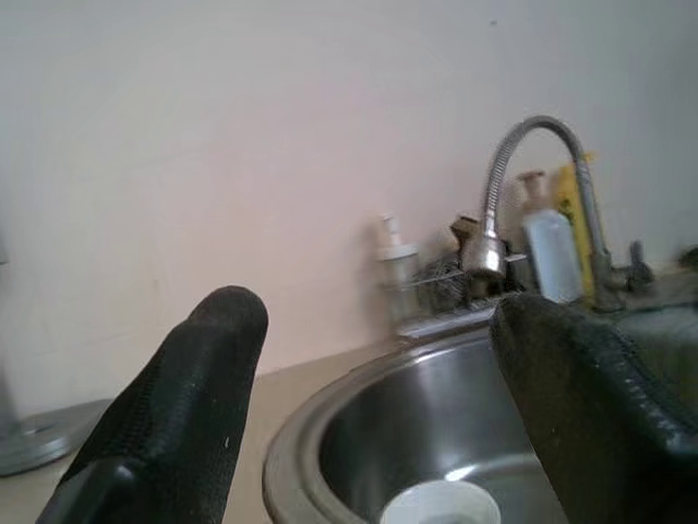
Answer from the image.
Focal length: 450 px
Quick one: depth of the spot at pixel (617, 413)? A rough figure will do.
about 61 millimeters

Tell me the distance from the camera to the spot at pixel (435, 217). A rough figure will do.
about 680 millimeters

Let me know the depth of the spot at pixel (381, 309). A rough figure will do.
about 670 millimeters

Say the depth of the spot at pixel (552, 235). A rough figure will do.
about 618 millimeters

Does the spot at pixel (482, 380) or the spot at pixel (518, 348) sit farther from the camera?
the spot at pixel (482, 380)

